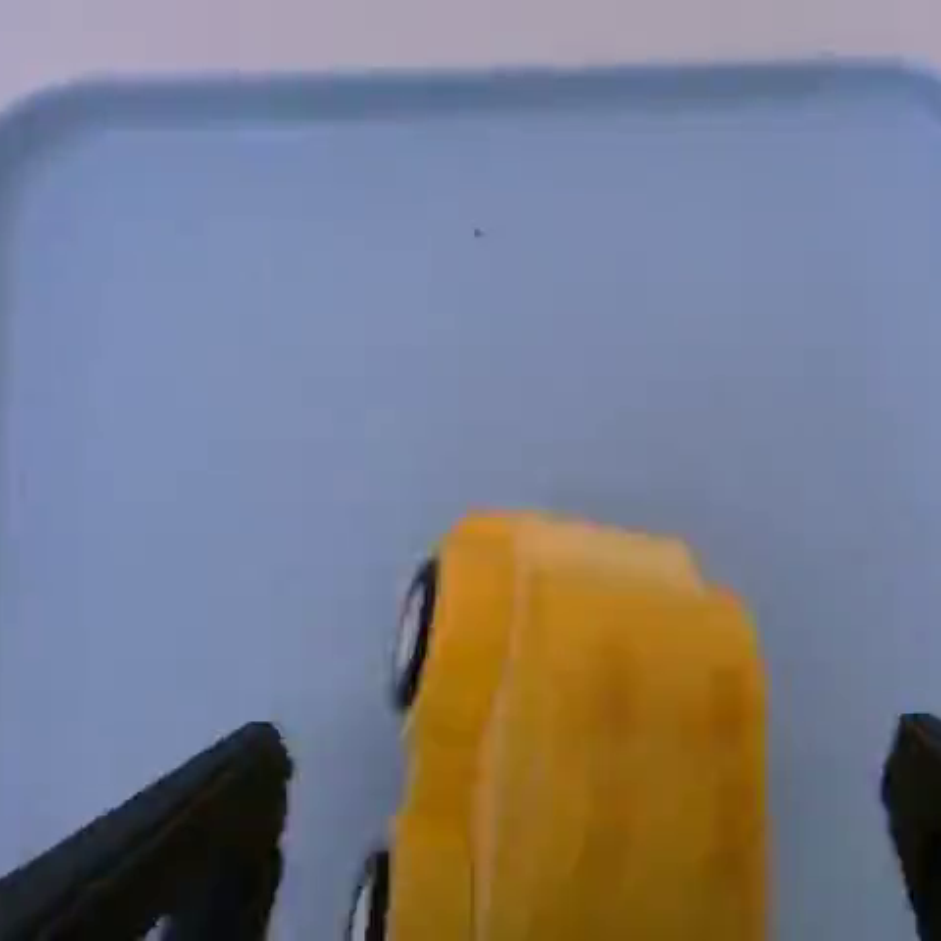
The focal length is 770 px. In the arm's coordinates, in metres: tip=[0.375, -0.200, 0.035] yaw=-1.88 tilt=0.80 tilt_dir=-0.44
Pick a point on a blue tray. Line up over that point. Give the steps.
Blue tray: pixel (642, 293)
Spot straight below the gripper: (548, 757)
Offset right in the picture ≈ 0.023 m
Offset up in the picture ≈ 0.115 m
Picture right, in the arm's axes = (cos(yaw), sin(yaw)) = (cos(-1.88), sin(-1.88)) = (-0.304, -0.953)
Picture up, in the arm's axes = (-sin(yaw), cos(yaw)) = (0.953, -0.304)
Move = offset right × picture right + offset up × picture up = 0.023 × (-0.304, -0.953) + 0.115 × (0.953, -0.304) = (0.103, -0.057) m
Target = tip + move = (0.375, -0.200) + (0.103, -0.057) = (0.478, -0.257) m
Distance to move = √(0.103² + (-0.057)²) = 0.118 m
Lined up already (within 0.02 m)? 0.118 ≥ 0.02, so no
